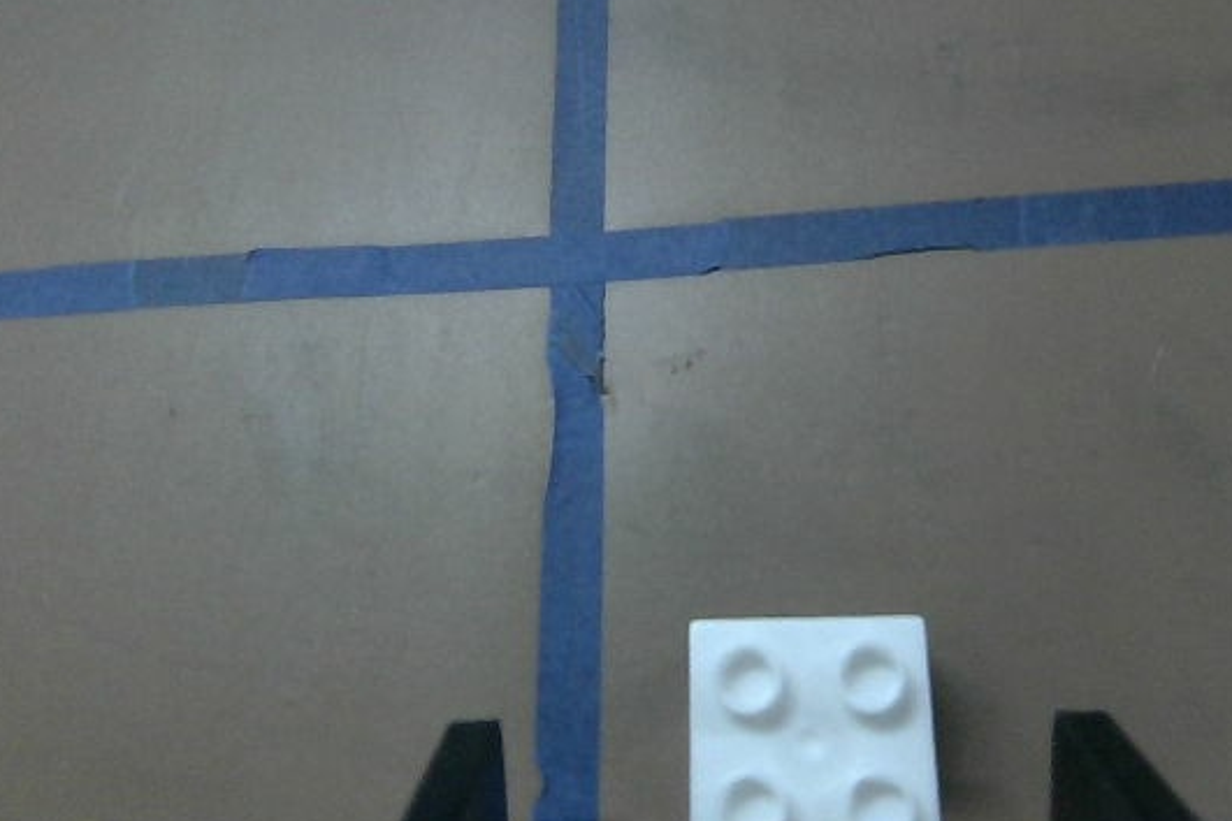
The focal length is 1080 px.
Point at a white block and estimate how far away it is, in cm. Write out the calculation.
Pixel: (810, 708)
Endpoints: (693, 749), (934, 746)
Size in pixels = √((934 - 693)² + (749 - 746)²) = 241 px
Actual size ≈ 3.1 cm
Distance = focal length · actual size / size in pixels = 1080 · 3.1 / 241 = 13.9 cm
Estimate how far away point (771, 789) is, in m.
0.136
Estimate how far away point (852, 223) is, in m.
0.186
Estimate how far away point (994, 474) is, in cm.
16.8
